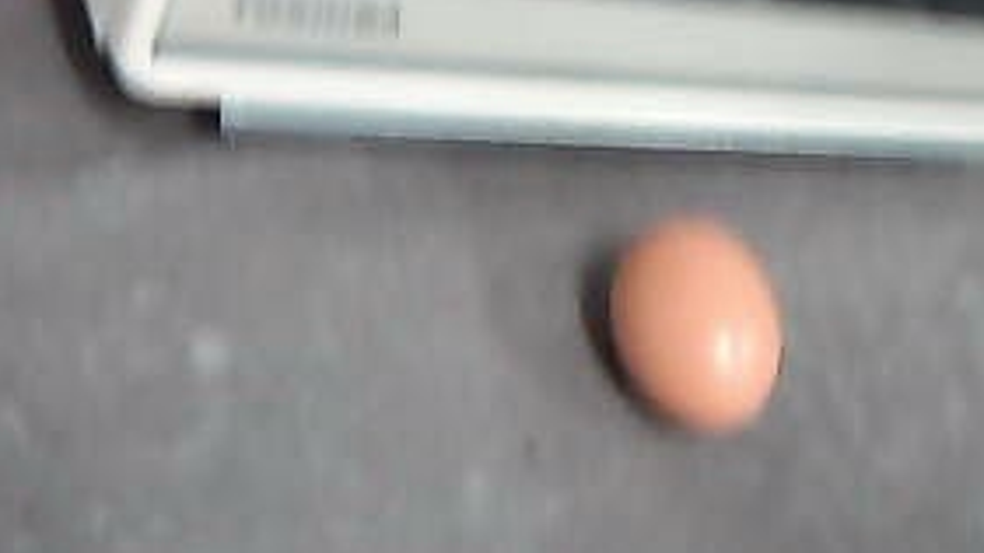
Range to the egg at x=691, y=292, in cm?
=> 41.0 cm
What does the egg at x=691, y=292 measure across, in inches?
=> 1.7 in
